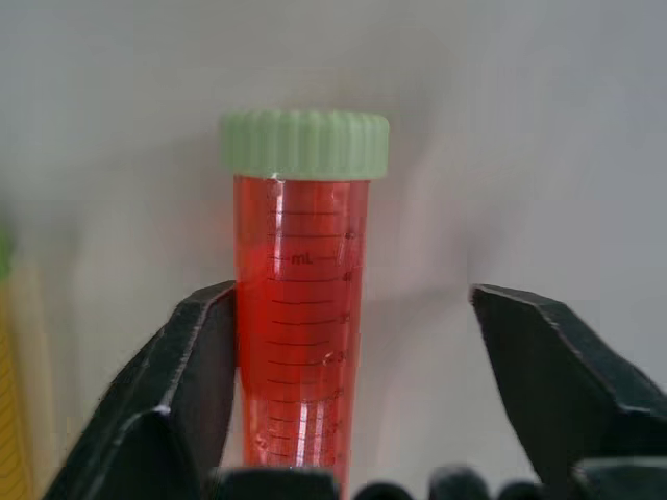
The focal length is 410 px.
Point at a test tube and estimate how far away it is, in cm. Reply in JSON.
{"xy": [304, 166], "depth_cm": 7.7}
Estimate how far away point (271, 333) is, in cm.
8.6
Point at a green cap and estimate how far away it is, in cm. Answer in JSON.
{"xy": [269, 145], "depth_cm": 7.7}
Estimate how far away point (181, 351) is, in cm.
6.6
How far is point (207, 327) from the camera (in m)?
0.078
